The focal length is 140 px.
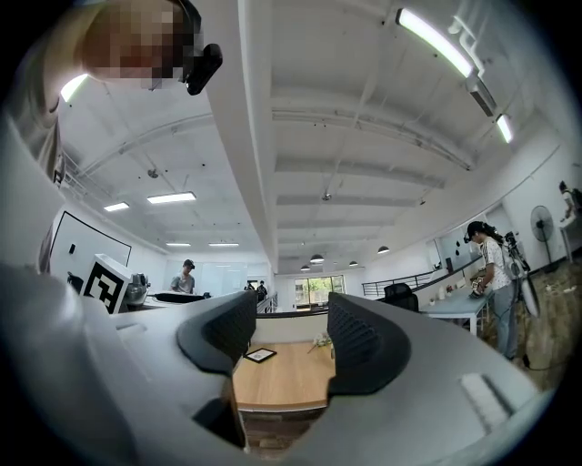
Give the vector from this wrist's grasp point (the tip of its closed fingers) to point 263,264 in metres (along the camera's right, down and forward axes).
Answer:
(-1.228, 1.555, 5.934)

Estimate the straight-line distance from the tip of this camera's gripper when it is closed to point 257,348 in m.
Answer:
1.277

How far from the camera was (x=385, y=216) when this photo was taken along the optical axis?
17.525ft

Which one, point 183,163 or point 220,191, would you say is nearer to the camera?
point 183,163

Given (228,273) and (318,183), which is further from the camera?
(228,273)

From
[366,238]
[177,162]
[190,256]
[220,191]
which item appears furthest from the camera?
[366,238]

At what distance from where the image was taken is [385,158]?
8.595 ft

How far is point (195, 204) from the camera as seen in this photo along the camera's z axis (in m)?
3.813

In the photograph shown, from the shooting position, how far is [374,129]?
70.35 inches

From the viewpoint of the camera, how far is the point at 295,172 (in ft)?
9.080

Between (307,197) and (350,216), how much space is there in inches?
89.15

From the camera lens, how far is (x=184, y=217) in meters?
4.412

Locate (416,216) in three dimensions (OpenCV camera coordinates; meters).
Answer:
(5.307, -0.532, 4.575)

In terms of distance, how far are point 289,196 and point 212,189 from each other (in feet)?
7.137

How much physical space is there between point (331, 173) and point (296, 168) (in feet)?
2.650

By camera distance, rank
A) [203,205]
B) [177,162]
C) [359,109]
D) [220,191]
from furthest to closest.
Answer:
[203,205], [220,191], [177,162], [359,109]

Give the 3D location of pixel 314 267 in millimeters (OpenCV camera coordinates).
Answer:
(1279, 2079, 7253)

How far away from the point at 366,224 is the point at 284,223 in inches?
143.30

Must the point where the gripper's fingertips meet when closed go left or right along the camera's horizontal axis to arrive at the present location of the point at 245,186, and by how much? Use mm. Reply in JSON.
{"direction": "left", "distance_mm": 420}

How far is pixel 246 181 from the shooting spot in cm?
117.4

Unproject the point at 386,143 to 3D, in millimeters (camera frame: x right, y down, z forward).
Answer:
(1966, -1762, 2231)

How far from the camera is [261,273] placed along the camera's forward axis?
230.60 inches

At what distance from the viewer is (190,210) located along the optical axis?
4.056 meters

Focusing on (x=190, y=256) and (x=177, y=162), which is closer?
(x=177, y=162)

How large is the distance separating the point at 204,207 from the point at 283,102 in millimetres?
3898

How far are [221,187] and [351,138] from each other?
10.529ft

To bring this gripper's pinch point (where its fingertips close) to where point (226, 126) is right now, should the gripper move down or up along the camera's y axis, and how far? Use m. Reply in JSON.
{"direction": "up", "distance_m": 0.697}
